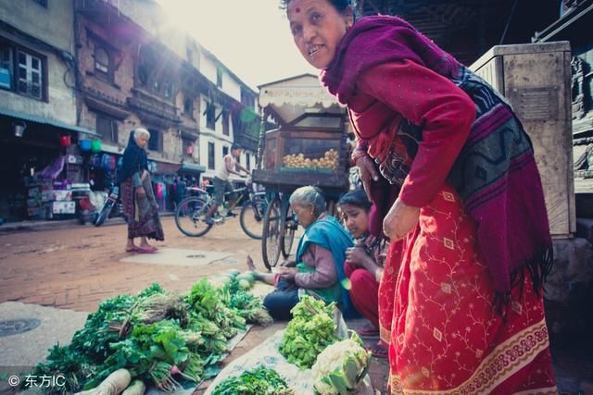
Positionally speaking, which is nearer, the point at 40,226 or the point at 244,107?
the point at 40,226

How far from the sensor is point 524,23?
20.2ft

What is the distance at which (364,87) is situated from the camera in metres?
1.05

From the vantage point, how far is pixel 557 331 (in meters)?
2.25

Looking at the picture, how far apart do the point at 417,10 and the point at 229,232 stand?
23.1 feet

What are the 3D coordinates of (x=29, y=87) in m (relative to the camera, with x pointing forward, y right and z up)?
(11.63, -9.61, 3.97)

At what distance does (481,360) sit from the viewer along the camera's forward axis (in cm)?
100

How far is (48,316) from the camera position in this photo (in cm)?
299

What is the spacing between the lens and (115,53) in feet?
51.9

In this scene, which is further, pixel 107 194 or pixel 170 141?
pixel 170 141

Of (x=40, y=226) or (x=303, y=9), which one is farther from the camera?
(x=40, y=226)

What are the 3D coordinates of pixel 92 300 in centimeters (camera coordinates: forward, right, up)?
(350, -221, -111)

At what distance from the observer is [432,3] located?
541 cm

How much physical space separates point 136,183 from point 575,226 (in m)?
5.86

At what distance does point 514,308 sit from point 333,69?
993 millimetres

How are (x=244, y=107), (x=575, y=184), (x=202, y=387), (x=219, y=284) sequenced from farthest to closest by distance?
(x=244, y=107) → (x=575, y=184) → (x=219, y=284) → (x=202, y=387)

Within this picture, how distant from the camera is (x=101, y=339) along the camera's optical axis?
81.4 inches

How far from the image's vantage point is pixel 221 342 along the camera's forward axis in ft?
7.98

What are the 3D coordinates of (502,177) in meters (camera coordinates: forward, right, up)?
(0.97, 0.62, 0.06)

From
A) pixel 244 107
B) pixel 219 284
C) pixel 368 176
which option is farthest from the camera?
pixel 244 107

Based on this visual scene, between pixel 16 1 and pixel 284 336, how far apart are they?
49.0 ft

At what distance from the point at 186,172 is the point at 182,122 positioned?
328 cm

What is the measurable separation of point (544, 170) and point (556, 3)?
544cm
